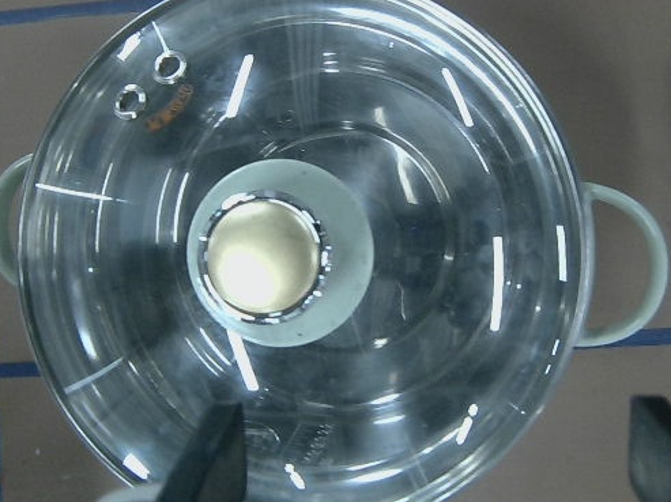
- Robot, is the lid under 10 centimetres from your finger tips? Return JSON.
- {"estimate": true}
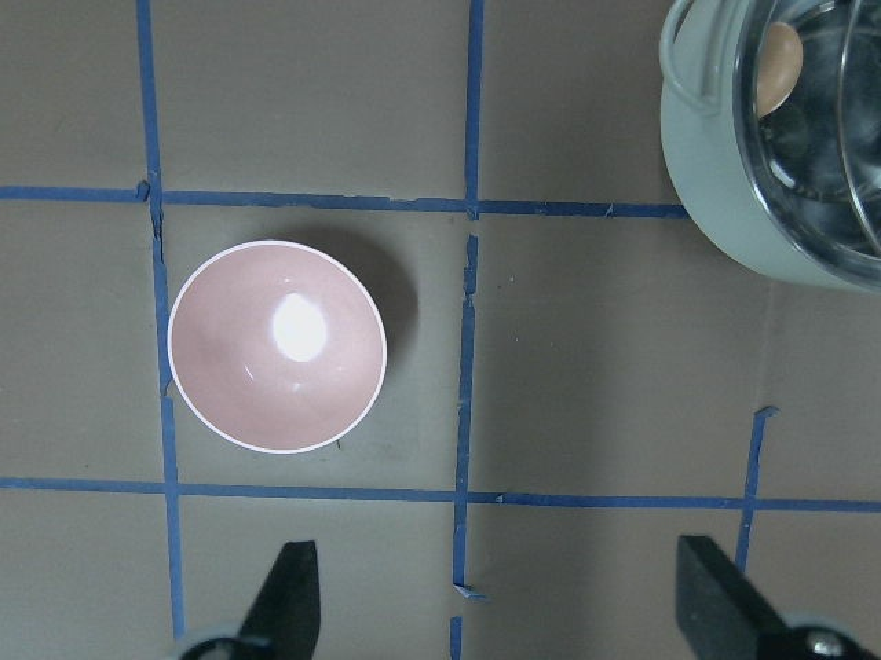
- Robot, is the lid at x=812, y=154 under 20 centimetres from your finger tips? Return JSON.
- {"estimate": false}
